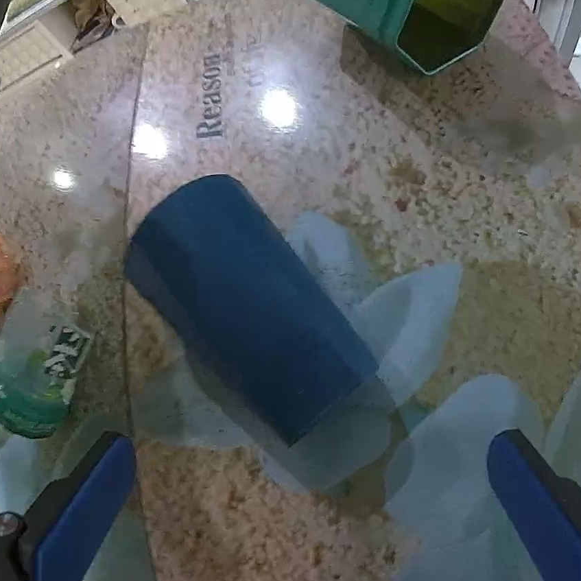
Can you tell whether the dark blue cup is broader than 6 inches?
[A] Yes
[B] No

[B] No

